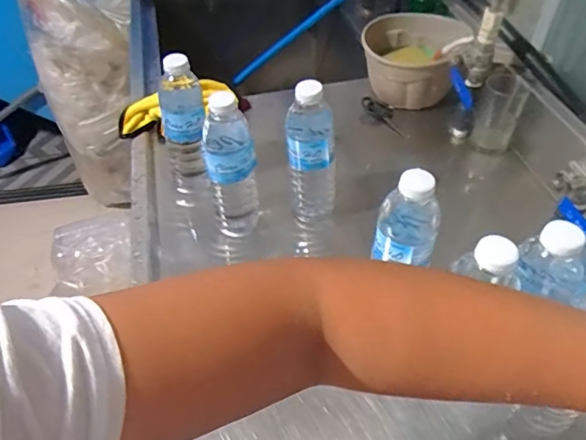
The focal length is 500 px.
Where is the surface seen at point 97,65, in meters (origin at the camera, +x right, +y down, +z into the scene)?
(-0.539, -0.427, 1.338)

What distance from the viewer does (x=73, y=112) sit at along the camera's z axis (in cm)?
141.4

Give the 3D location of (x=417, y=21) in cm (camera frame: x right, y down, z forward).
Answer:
(22.1, -35.4, 89.0)

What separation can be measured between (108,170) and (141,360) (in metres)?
1.510

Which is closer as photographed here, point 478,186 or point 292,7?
point 478,186

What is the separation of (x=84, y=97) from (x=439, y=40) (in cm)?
97.7

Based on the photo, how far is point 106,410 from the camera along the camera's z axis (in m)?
0.190

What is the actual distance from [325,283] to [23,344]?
0.144 metres

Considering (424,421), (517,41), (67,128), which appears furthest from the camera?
(67,128)

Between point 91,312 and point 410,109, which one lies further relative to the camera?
point 410,109

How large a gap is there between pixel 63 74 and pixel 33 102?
37.3cm

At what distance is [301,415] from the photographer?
520 mm

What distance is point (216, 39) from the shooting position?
4.370 feet

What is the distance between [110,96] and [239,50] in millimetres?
399

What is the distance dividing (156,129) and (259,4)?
650 millimetres

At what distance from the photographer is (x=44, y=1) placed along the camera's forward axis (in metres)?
1.276

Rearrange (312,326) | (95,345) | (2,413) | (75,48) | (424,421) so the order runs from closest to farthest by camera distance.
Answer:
(2,413)
(95,345)
(312,326)
(424,421)
(75,48)

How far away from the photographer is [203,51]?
135.2 centimetres

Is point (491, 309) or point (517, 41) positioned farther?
point (517, 41)

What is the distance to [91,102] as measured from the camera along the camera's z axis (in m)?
1.403

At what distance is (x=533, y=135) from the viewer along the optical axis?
769 mm

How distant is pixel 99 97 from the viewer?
140.6 cm

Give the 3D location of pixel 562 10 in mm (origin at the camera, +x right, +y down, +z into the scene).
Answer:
(399, -311, 751)
